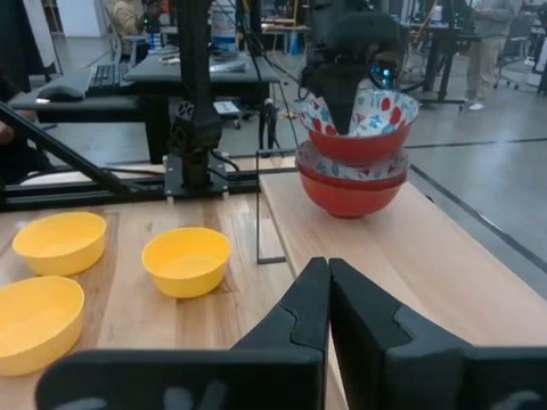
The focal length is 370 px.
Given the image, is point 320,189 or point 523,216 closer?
point 320,189

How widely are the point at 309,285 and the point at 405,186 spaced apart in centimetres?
43.0

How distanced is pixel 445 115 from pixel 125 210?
4.564 m

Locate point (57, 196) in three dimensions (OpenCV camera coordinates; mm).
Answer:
(-405, -16, 714)

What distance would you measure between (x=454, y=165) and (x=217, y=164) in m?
2.913

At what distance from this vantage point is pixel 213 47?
1520 millimetres

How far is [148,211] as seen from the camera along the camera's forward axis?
2.307ft

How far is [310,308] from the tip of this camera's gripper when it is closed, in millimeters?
37

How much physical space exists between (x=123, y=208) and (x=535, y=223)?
8.469 feet

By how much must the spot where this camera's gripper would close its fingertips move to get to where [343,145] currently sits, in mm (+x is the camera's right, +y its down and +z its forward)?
(49, -75, 231)

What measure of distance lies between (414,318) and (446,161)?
351.8 centimetres

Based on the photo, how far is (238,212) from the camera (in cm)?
70.5

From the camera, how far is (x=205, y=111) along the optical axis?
0.671 m

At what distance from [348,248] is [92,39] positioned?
5.614 meters

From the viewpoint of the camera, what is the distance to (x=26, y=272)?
21.49 inches

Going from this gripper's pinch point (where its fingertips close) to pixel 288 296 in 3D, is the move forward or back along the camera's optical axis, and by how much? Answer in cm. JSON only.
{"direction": "back", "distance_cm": 3.1}

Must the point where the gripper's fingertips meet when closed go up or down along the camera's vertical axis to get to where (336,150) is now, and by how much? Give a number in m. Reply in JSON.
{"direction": "up", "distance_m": 0.070}

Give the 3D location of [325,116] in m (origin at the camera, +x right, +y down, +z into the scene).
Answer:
(0.057, -0.096, 0.400)

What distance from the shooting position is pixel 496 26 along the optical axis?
4.466 m

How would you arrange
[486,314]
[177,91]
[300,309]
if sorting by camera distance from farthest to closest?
[177,91]
[486,314]
[300,309]

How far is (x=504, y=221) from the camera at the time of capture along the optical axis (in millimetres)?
2353

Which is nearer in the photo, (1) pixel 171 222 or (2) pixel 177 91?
(1) pixel 171 222

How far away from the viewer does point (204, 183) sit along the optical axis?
29.36 inches

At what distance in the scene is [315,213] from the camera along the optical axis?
0.414 metres

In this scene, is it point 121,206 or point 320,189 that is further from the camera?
point 121,206

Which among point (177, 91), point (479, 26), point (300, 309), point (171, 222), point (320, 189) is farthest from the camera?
point (479, 26)

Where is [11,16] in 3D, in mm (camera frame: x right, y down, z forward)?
(-2492, -1803, 3659)
